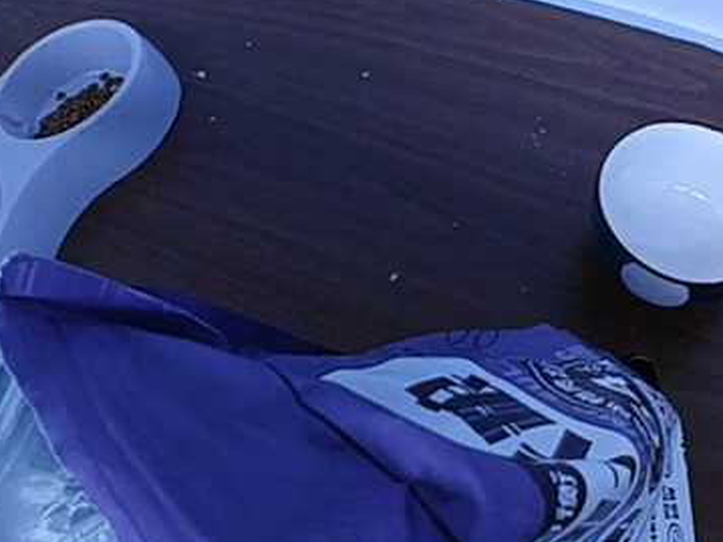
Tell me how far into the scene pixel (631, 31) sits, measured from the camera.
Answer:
Roughly 51 cm.
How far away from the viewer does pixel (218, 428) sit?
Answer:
Somewhere near 9 cm.
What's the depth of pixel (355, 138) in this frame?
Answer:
Looks like 48 cm.
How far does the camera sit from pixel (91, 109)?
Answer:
52 cm.
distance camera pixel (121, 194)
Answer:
The depth is 49 cm.
